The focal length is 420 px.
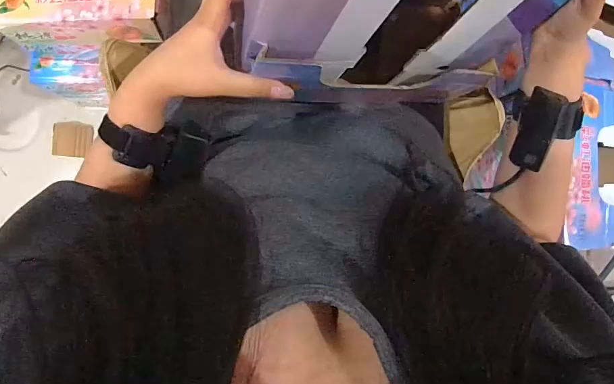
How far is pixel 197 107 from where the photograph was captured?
0.41 meters

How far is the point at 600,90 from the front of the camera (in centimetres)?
52.5

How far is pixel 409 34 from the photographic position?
43.6cm

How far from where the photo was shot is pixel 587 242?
510 mm

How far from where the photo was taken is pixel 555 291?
0.23 metres

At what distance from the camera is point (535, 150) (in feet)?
1.03

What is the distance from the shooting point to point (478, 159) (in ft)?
1.67

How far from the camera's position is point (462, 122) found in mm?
538

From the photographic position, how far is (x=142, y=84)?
12.69 inches
